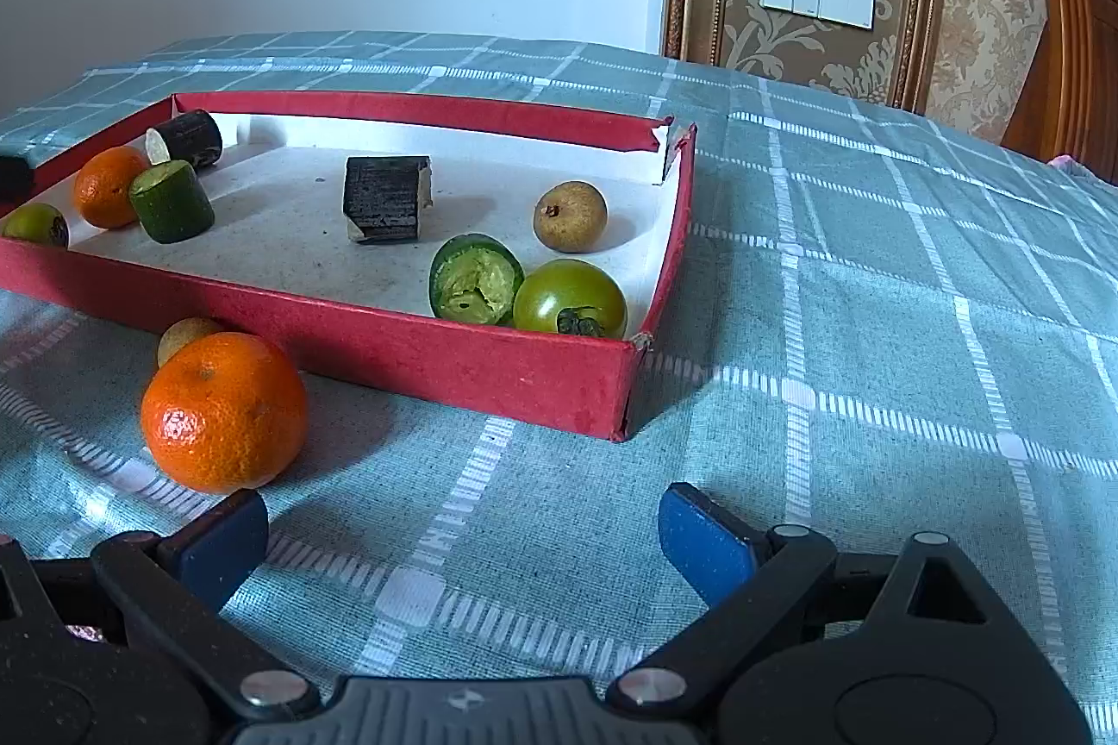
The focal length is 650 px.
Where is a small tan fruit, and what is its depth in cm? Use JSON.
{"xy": [568, 218], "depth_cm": 24.5}
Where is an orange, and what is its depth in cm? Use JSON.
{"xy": [223, 413], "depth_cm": 14.8}
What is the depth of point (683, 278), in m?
0.248
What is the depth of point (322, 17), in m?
0.867
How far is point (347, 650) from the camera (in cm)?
12.9
